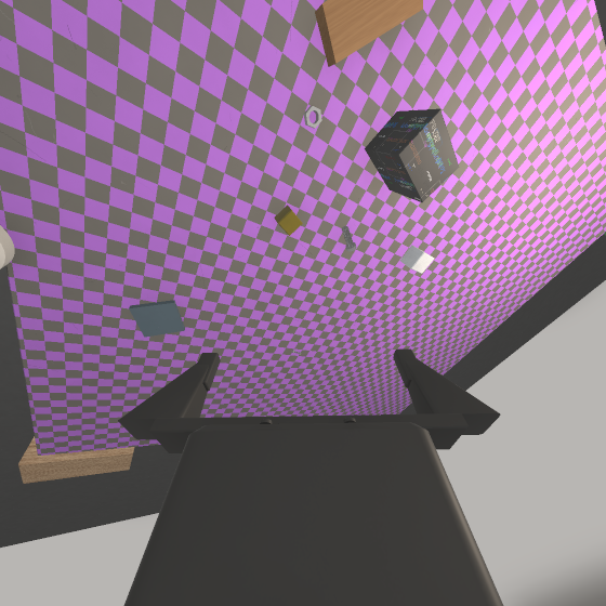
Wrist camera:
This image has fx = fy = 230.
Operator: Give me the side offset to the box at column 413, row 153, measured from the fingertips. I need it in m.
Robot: 0.133m to the right.
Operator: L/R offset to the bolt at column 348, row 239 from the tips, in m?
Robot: 0.080m to the right.
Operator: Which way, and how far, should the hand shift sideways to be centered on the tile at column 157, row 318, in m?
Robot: 0.251m to the left.
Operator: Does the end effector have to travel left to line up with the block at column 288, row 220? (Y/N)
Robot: Y.
